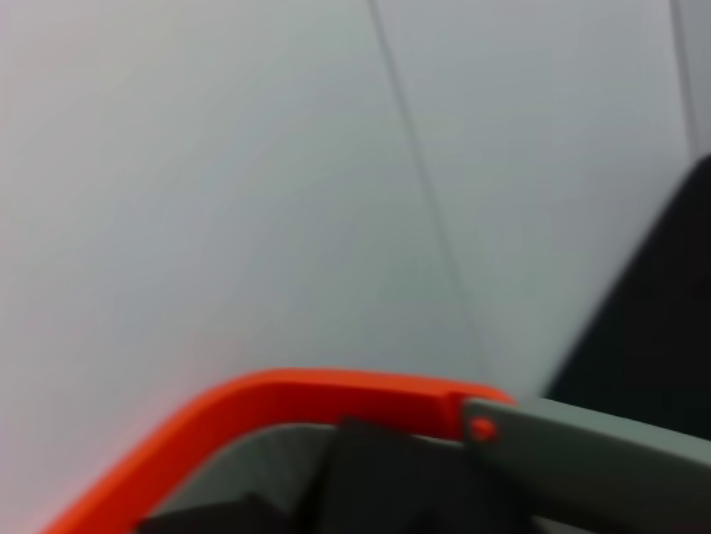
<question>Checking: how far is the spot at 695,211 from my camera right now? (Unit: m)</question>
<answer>Approximately 0.705 m</answer>
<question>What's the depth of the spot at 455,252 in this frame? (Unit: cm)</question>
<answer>Approximately 47.6 cm</answer>
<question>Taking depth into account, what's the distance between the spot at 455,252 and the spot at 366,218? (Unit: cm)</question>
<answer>Approximately 7.9 cm</answer>
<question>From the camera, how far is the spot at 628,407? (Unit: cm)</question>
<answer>Approximately 52.7 cm</answer>
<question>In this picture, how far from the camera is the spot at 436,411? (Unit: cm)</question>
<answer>Approximately 30.9 cm</answer>
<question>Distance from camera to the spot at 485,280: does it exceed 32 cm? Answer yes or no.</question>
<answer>Yes</answer>
